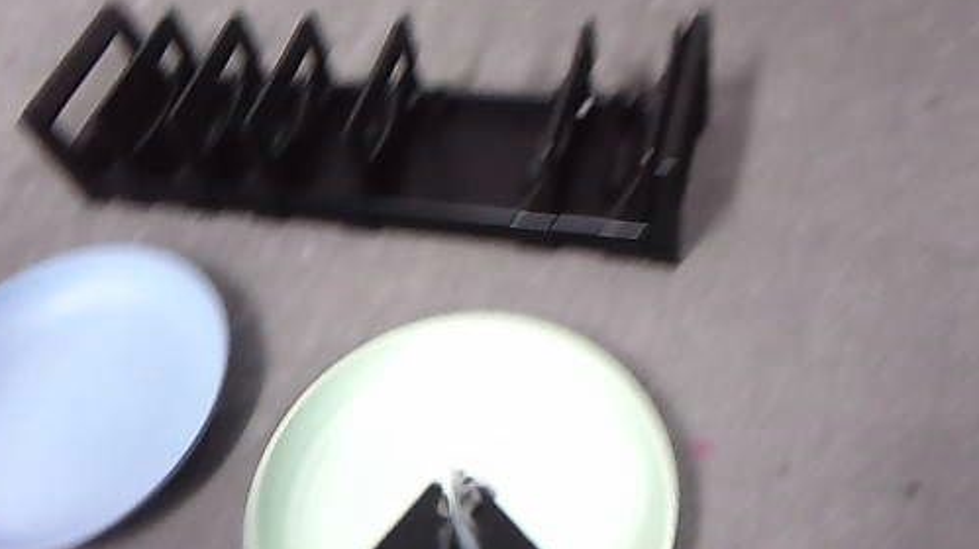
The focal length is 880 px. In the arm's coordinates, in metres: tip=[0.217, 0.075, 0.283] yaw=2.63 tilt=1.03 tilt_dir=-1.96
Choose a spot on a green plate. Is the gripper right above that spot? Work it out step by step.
Green plate: at (467, 444)
Going straight down, the gripper lands: below the image
Gap right in the image ≈ -0.046 m
Gap up in the image ≈ 0.166 m
Image right, in the arm's axes = (cos(yaw), sin(yaw)) = (cos(2.63), sin(2.63)) = (-0.872, 0.490)
Image up, in the arm's axes = (-sin(yaw), cos(yaw)) = (-0.490, -0.872)
Move = gap right · image right + gap up · image up = -0.046 · (-0.872, 0.490) + 0.166 · (-0.490, -0.872) = (-0.041, -0.167) m
Goal = tip + move = (0.217, 0.075) + (-0.041, -0.167) = (0.176, -0.092) m
Distance to move = √((-0.041)² + (-0.167)²) = 0.172 m
Lined up (within 0.02 m)? 0.172 ≥ 0.02, so no
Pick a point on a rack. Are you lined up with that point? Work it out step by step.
Rack: at (377, 128)
Going straight down, the gripper lands: below the image
Gap right in the image ≈ -0.098 m
Gap up in the image ≈ 0.375 m
Image right, in the arm's axes = (cos(yaw), sin(yaw)) = (cos(2.63), sin(2.63)) = (-0.872, 0.490)
Image up, in the arm's axes = (-sin(yaw), cos(yaw)) = (-0.490, -0.872)
Move = gap right · image right + gap up · image up = -0.098 · (-0.872, 0.490) + 0.375 · (-0.490, -0.872) = (-0.098, -0.375) m
Goal = tip + move = (0.217, 0.075) + (-0.098, -0.375) = (0.119, -0.300) m
Distance to move = √((-0.098)² + (-0.375)²) = 0.388 m
Lined up (within 0.02 m)? 0.388 ≥ 0.02, so no
